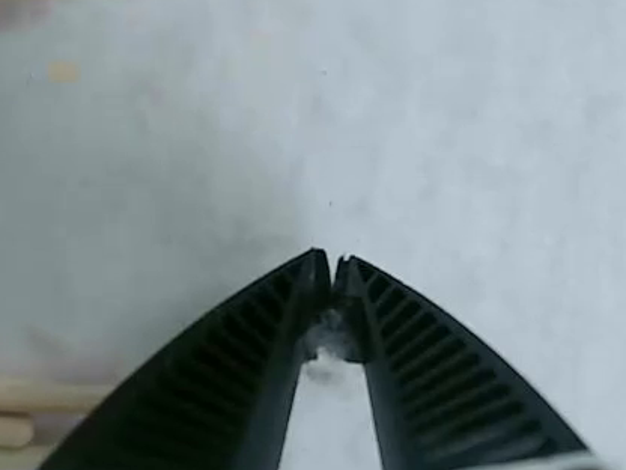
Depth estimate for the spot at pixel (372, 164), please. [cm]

17.2 centimeters.

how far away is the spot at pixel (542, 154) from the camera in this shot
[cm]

17.8 centimeters.

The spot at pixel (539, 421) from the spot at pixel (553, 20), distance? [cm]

12.3 centimeters.

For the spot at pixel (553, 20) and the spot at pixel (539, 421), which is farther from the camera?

The spot at pixel (553, 20).

